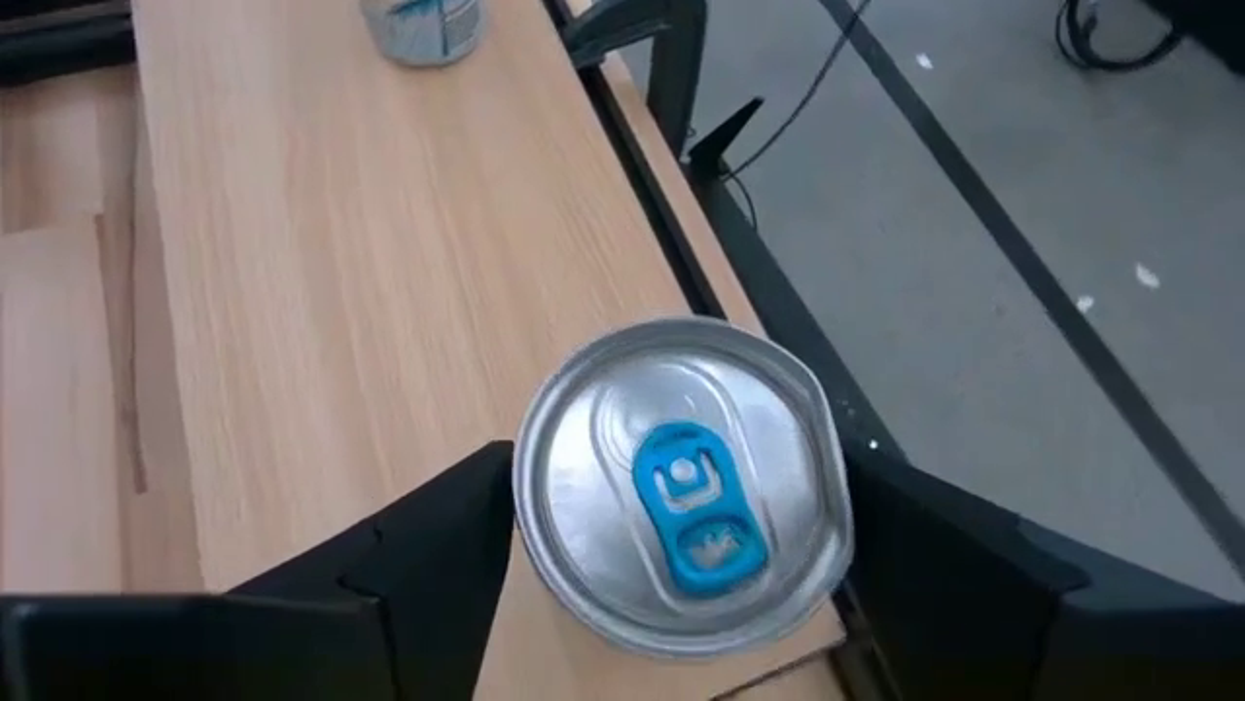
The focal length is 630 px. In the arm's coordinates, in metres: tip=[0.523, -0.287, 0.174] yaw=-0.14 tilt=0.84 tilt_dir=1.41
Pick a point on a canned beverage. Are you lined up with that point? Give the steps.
Canned beverage: pixel (679, 509)
Going straight down, the gripper lands at: (682, 462)
Gap right in the picture ≈ -0.001 m
Gap up in the picture ≈ -0.011 m
Picture right, in the arm's axes = (cos(yaw), sin(yaw)) = (cos(-0.14), sin(-0.14)) = (0.990, -0.140)
Picture up, in the arm's axes = (-sin(yaw), cos(yaw)) = (0.140, 0.990)
Move = gap right × picture right + gap up × picture up = -0.001 × (0.990, -0.140) + (-0.011) × (0.140, 0.990) = (-0.003, -0.011) m
Goal = tip + move = (0.523, -0.287) + (-0.003, -0.011) = (0.520, -0.298) m
Length of the move = √((-0.003)² + (-0.011)²) = 0.011 m
Lined up (within 0.02 m)? 0.011 < 0.02, so yes
